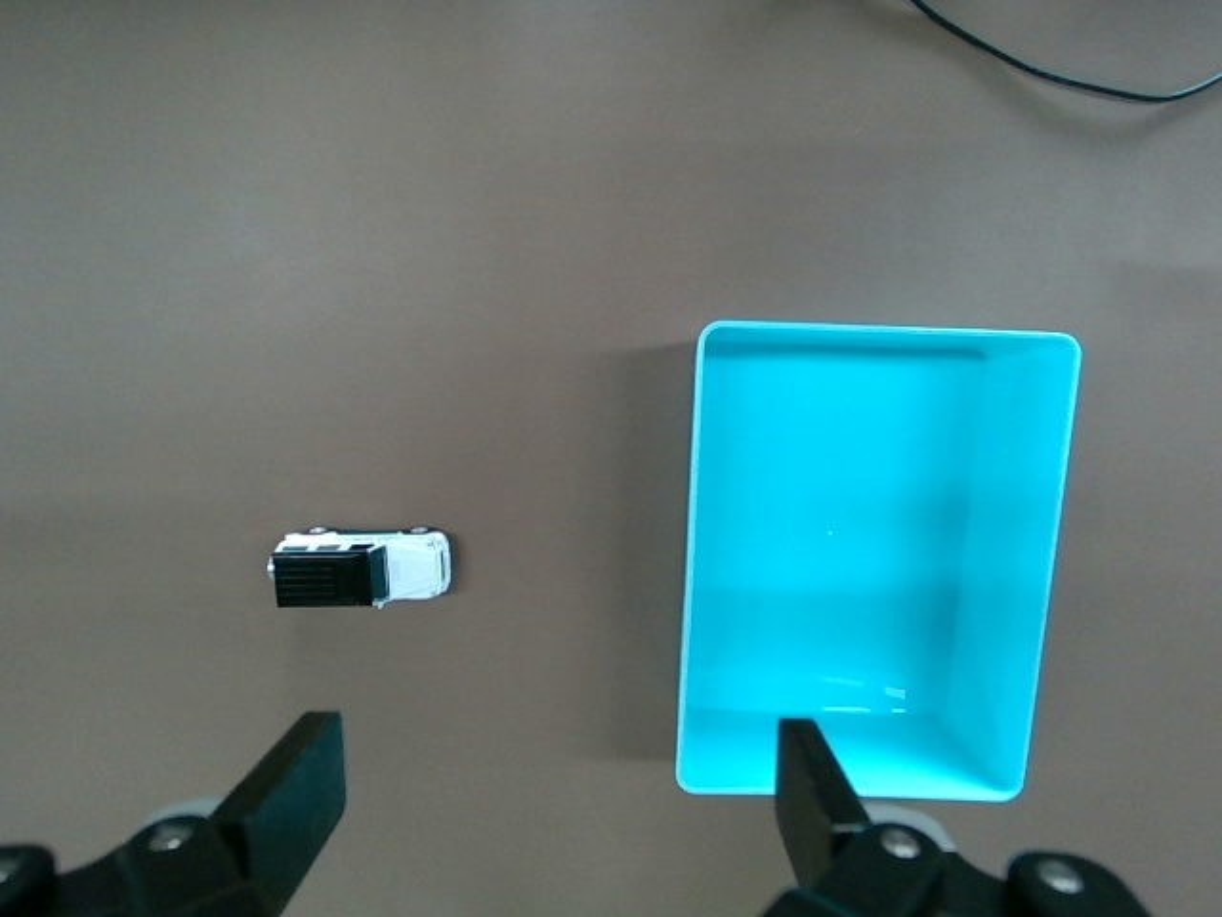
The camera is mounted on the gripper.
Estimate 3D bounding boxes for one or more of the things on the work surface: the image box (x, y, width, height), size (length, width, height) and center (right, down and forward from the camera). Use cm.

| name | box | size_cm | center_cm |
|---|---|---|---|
| white toy car | [267, 527, 184, 81] | [12.4, 5.4, 5.2] | [-18.6, 7.8, 56.1] |

